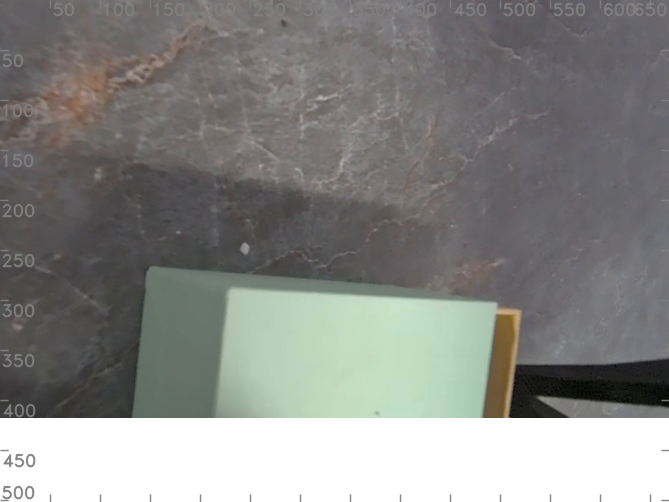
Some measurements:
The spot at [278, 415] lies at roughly 0.086 meters from the camera.
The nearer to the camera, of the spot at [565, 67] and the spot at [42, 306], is the spot at [42, 306].
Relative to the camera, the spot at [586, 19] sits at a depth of 0.268 meters.
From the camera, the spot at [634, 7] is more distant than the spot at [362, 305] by 0.206 meters.
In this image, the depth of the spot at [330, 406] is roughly 0.096 meters.
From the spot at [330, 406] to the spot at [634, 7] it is 0.295 meters.
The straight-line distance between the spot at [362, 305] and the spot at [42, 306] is 0.068 meters.
